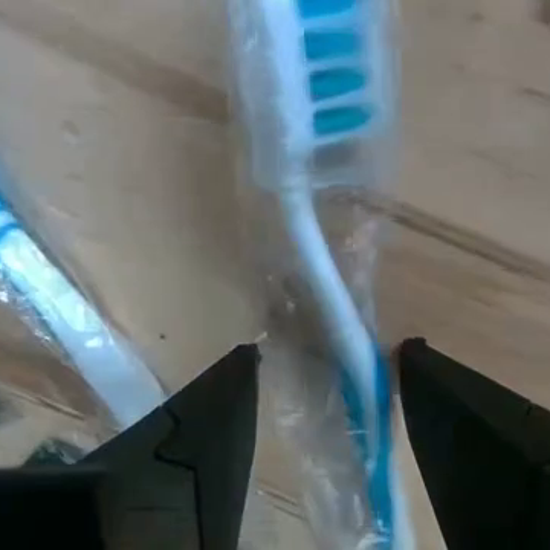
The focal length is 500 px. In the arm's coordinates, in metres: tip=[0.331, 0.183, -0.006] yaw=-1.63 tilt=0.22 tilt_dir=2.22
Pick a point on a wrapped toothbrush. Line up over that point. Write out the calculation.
Wrapped toothbrush: at (318, 260)
Going straight down, the gripper lands at: (336, 361)
Gap right in the image: about -0.004 m
Gap up in the image: about 0.026 m
Image right, in the arm's axes = (cos(yaw), sin(yaw)) = (cos(-1.63), sin(-1.63)) = (-0.059, -0.998)
Image up, in the arm's axes = (-sin(yaw), cos(yaw)) = (0.998, -0.059)
Move = gap right * image right + gap up * image up = -0.004 * (-0.059, -0.998) + 0.026 * (0.998, -0.059) = (0.026, 0.002) m
Target = tip + move = (0.331, 0.183) + (0.026, 0.002) = (0.357, 0.185) m
Distance to move = sqrt(0.026^2 + 0.002^2) = 0.026 m
Lined up before moving (within 0.02 m)? 0.026 >= 0.02, so no
